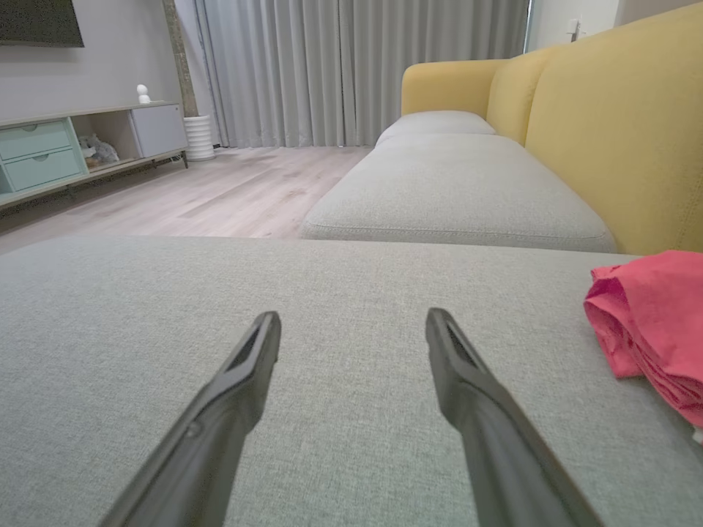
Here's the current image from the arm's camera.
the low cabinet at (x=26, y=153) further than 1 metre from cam yes
